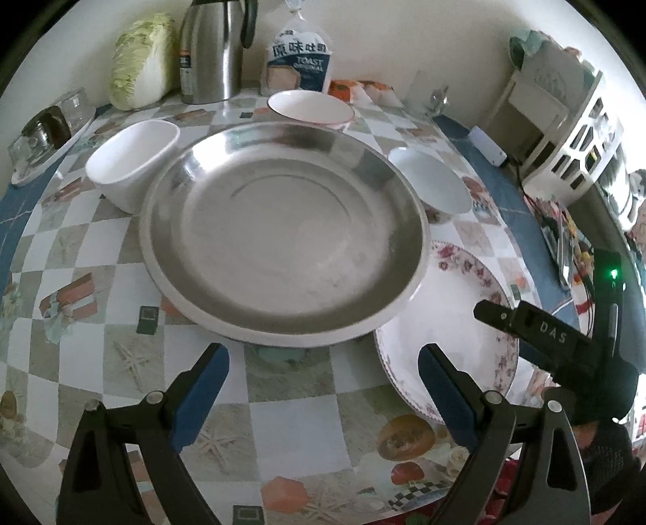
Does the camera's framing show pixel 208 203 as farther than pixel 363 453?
Yes

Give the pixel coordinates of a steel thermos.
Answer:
(214, 49)

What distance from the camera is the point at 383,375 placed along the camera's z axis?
0.617 feet

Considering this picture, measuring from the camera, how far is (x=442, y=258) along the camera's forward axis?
24.1 centimetres

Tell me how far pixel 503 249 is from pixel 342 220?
273mm

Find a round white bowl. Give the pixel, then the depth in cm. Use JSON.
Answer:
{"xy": [429, 186], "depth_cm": 27.9}

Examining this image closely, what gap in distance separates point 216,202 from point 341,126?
17.1 centimetres

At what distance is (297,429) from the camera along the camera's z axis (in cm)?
15.5

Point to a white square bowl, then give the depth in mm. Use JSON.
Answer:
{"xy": [133, 162], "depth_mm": 219}

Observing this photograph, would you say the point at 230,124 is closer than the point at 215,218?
No

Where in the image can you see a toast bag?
(299,60)

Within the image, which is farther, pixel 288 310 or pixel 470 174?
pixel 470 174

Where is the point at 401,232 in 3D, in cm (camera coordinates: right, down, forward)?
(7.0, -3.9, 20.7)

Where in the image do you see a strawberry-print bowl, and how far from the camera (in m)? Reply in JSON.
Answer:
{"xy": [309, 106], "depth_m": 0.294}

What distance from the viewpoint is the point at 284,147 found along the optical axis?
0.780 feet

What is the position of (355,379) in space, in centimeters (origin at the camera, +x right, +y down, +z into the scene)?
(2.6, 8.0, 18.3)

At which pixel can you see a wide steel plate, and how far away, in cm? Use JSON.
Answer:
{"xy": [283, 230], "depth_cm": 20.0}

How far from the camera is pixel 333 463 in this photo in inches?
5.69

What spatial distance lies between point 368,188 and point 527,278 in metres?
0.295

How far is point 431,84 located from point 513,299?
50.1cm

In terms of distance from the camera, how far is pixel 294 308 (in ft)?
0.562

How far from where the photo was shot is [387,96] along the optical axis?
432 millimetres

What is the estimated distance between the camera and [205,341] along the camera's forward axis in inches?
6.73
